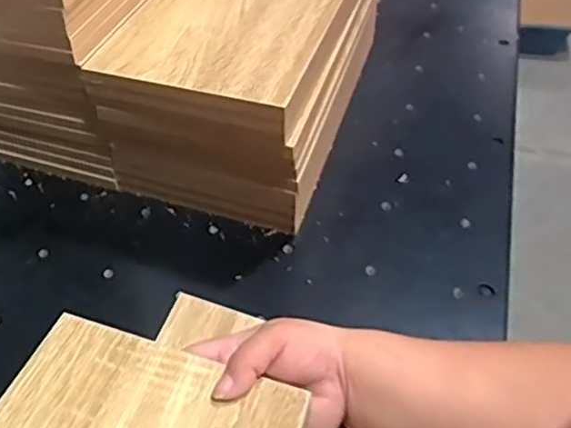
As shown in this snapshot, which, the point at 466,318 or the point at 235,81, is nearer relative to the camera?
the point at 235,81

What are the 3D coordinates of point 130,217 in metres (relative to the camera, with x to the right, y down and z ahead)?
(-0.161, 0.004, 0.641)

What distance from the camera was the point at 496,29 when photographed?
0.869 metres

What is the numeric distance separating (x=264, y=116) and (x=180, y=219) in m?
0.178

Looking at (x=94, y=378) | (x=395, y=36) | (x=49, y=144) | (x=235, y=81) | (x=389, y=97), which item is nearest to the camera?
(x=94, y=378)

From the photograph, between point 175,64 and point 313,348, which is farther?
point 175,64

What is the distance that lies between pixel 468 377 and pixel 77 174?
433 mm

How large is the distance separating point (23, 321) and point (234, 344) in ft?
0.699

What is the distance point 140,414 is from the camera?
43.1 centimetres

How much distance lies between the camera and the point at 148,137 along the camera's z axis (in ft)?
1.934

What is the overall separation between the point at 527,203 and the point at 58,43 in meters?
1.635

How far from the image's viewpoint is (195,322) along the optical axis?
21.48 inches

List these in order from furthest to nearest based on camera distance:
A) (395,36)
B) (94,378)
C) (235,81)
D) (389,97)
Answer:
(395,36) → (389,97) → (235,81) → (94,378)

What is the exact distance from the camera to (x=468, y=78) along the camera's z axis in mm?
799

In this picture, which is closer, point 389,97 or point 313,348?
point 313,348

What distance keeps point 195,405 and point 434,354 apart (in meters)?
0.160

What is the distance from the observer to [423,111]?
0.758 m

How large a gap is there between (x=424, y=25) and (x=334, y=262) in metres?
0.426

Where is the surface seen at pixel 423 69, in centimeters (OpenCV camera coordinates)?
(16.9, -18.4, 81.4)

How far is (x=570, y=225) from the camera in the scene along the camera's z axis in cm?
188.2

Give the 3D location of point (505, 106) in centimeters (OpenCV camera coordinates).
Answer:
(23.9, -12.4, 74.8)

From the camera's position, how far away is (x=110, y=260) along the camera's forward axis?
60.4 cm

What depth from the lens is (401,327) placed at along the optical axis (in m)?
0.579
